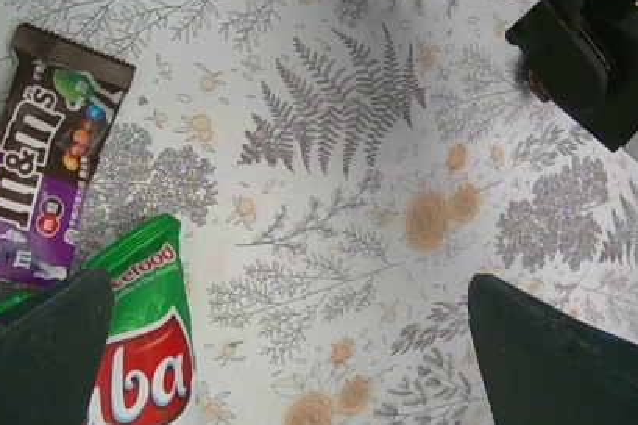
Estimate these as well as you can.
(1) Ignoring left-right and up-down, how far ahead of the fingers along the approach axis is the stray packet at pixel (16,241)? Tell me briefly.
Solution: Something like 94 mm.
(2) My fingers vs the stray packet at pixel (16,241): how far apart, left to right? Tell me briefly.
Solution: About 132 mm left, I think.
